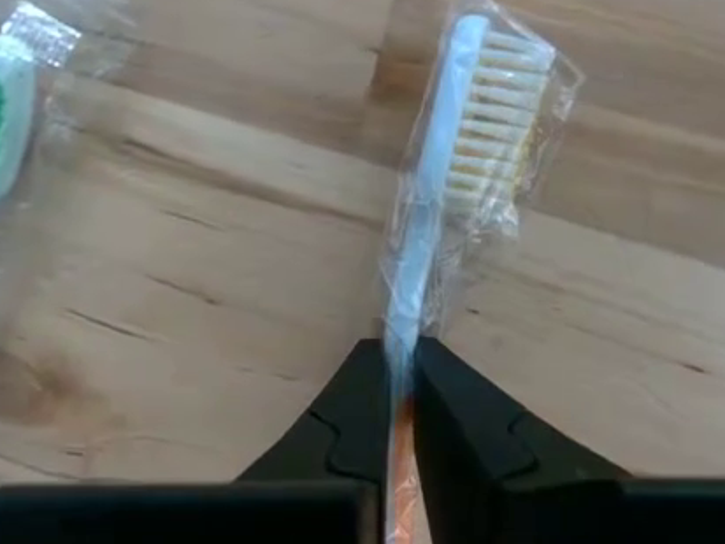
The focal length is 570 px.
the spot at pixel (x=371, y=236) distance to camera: 0.09 metres
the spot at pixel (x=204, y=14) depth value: 0.08 metres
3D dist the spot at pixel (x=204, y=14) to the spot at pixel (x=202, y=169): 0.02 metres
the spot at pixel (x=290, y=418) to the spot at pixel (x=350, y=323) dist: 0.02 metres
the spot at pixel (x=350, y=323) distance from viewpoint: 0.09 metres
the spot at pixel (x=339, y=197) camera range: 0.09 metres
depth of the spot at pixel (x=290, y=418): 0.10 metres
